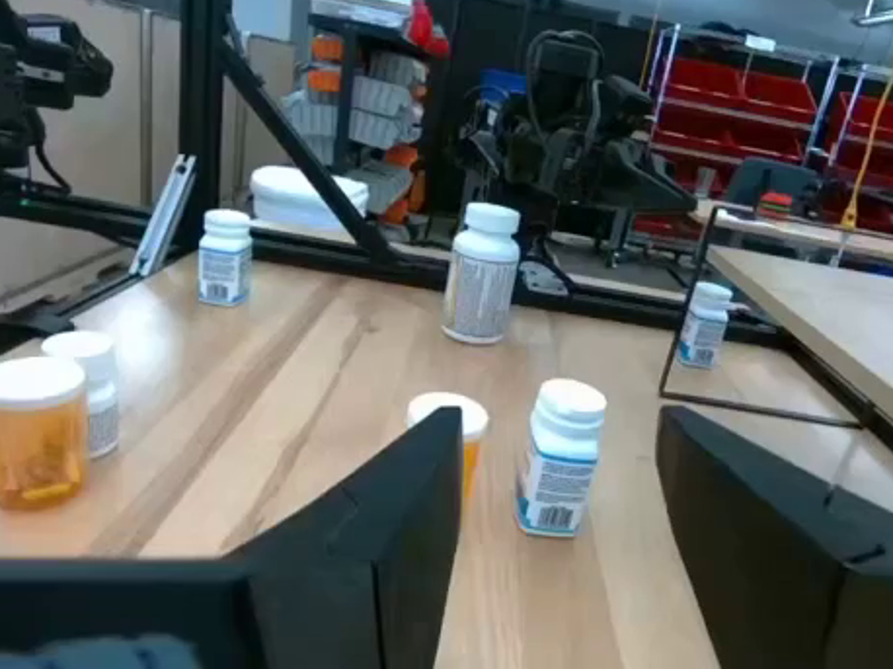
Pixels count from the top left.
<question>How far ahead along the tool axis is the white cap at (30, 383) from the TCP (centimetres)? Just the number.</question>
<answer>17.5</answer>
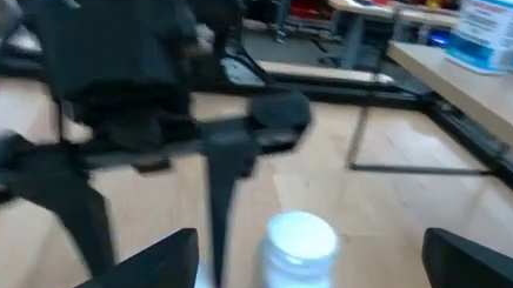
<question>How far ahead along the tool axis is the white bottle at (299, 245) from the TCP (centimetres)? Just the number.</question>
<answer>7.9</answer>
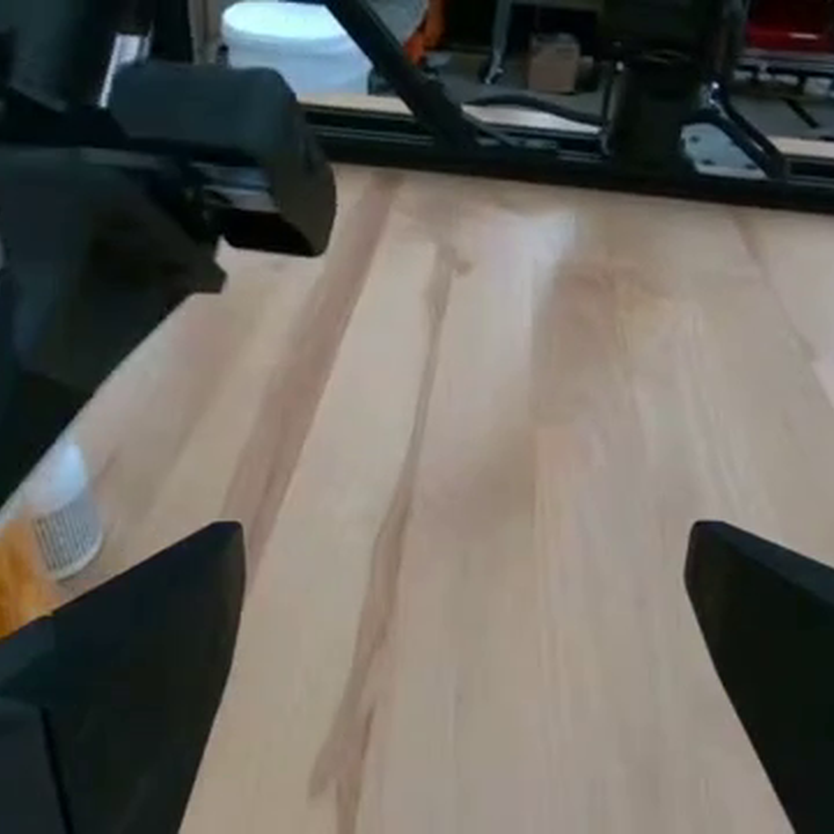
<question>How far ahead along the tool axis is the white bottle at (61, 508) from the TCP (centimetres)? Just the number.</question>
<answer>10.7</answer>
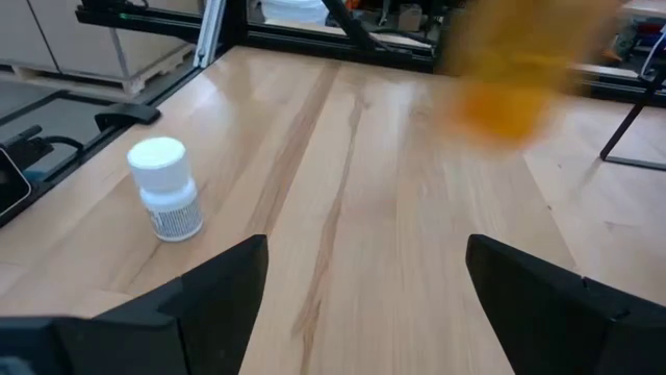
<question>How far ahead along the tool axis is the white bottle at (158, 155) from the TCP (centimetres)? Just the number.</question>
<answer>10.3</answer>
